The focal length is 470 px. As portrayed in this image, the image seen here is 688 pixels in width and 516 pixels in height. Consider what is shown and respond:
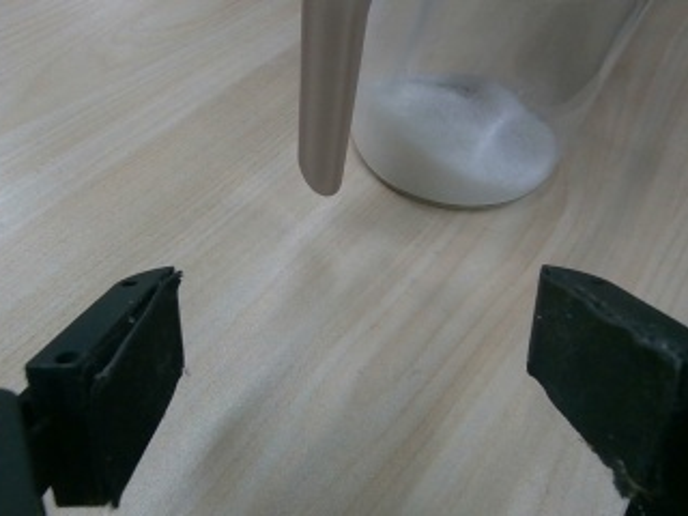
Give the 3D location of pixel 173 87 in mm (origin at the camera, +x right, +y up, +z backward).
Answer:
(-76, 75, -202)

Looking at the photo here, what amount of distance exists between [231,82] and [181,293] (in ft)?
0.353

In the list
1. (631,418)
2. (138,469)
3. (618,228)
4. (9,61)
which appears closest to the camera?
(631,418)

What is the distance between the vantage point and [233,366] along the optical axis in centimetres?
13.3

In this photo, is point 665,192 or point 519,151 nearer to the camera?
point 519,151

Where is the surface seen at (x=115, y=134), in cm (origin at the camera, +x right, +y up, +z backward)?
(-9.3, 5.0, -18.3)

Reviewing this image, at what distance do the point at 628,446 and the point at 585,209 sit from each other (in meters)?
0.122

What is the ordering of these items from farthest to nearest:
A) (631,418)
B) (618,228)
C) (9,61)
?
(9,61) > (618,228) > (631,418)

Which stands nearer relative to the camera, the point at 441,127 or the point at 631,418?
the point at 631,418

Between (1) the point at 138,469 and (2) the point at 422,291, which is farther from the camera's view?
(2) the point at 422,291

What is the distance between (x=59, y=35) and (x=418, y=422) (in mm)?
240

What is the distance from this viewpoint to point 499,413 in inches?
5.13

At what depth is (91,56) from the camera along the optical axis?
212mm

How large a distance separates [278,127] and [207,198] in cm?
4.5

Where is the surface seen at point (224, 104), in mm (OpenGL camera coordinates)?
(-51, 66, -197)

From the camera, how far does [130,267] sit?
15.0 centimetres

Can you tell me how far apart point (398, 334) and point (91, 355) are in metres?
0.095

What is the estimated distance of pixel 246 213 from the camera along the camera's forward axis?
164 millimetres

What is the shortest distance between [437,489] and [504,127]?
10.7 centimetres

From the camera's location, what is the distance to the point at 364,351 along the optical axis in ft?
0.453

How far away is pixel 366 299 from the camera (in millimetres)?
148

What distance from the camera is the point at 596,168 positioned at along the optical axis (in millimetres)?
186

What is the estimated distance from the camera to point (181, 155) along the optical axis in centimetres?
17.8
